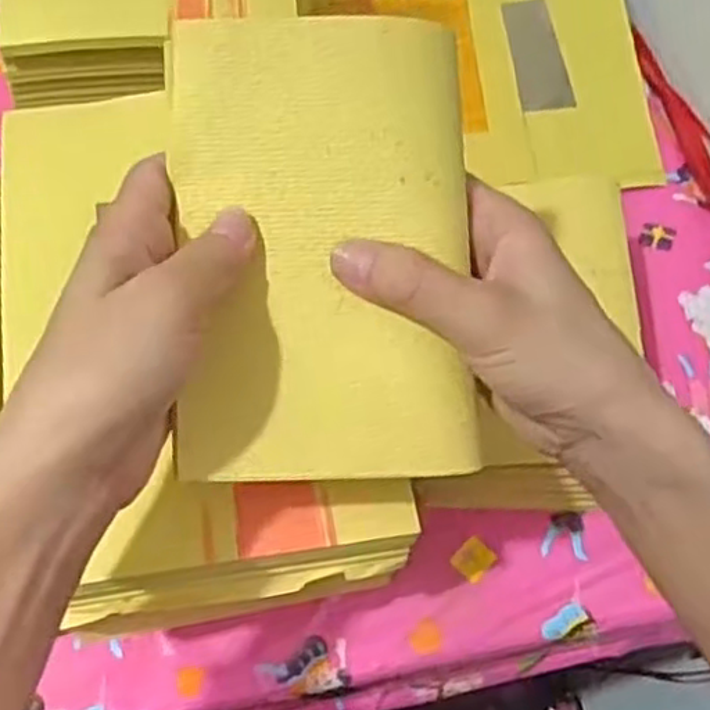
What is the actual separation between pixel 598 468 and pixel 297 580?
0.132 meters

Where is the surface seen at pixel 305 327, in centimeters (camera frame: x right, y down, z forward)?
(-1.8, -1.0, 30.2)

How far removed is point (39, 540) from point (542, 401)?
167 millimetres

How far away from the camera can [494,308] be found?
0.958ft

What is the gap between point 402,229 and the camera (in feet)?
0.997

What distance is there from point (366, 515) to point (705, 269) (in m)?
0.322

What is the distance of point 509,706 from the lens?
3.293 feet

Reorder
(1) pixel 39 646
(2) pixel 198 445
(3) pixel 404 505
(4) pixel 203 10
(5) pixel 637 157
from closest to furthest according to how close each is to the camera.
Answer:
1. (1) pixel 39 646
2. (2) pixel 198 445
3. (3) pixel 404 505
4. (4) pixel 203 10
5. (5) pixel 637 157

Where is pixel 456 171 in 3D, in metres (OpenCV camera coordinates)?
(0.037, -0.067, 0.313)

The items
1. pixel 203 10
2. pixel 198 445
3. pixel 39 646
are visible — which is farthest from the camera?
pixel 203 10

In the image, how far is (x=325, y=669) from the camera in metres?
0.436

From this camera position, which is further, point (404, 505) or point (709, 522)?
point (404, 505)

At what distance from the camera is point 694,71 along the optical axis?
23.38 inches

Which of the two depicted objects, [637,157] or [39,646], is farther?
[637,157]

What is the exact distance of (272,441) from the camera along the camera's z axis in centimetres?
29.8

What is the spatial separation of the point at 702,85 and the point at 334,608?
1.386 ft

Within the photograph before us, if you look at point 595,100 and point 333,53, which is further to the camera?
point 595,100

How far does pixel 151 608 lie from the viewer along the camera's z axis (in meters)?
0.350

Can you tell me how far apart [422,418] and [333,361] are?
0.125ft

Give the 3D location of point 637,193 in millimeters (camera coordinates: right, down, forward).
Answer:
(189, -109, 581)

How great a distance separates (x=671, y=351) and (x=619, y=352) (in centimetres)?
25.3

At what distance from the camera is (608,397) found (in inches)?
11.44

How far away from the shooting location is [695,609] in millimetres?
329
